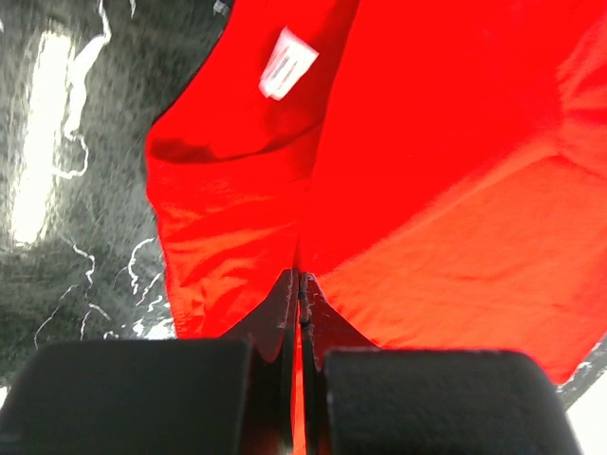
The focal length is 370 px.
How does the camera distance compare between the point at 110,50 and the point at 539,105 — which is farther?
the point at 539,105

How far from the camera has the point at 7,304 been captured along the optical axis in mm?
201

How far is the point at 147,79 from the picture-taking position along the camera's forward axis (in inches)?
6.77

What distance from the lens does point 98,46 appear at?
0.16 metres

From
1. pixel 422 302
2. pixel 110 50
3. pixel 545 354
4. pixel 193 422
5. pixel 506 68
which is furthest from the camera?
pixel 545 354

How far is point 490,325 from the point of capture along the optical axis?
0.39 m

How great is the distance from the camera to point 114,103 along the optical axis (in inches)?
6.78

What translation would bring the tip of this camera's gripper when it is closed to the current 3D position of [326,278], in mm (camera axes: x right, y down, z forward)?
(18, 16, 132)

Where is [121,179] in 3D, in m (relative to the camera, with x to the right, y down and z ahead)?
(-0.095, -0.027, 0.190)

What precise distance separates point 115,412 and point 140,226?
7.57 inches

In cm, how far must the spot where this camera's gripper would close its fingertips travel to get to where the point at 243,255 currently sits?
9.1

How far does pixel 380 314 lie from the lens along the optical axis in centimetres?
32.0

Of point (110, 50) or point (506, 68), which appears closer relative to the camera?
point (110, 50)

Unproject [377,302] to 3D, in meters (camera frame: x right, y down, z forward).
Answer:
(0.061, 0.061, 0.312)

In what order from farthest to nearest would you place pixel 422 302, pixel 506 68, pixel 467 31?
pixel 422 302 > pixel 506 68 > pixel 467 31

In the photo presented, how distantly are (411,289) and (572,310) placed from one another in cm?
27.5

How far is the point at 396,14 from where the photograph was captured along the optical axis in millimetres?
196

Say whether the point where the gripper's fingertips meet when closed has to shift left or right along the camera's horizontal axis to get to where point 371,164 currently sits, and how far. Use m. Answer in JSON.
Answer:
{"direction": "right", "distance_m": 0.044}

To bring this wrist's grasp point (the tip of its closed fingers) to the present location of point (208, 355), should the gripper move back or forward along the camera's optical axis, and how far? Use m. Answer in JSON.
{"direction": "back", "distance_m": 0.116}

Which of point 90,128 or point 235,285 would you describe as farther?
point 235,285

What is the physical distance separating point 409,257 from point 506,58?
15.5 centimetres

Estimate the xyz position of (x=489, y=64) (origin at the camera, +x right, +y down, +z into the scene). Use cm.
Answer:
(11.9, -10.7, 23.6)

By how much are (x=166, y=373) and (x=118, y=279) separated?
0.21 meters

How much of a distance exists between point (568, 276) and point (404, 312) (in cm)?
21.5

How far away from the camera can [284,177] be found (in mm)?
217

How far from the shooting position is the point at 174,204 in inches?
7.97

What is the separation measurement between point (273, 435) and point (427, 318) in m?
0.31
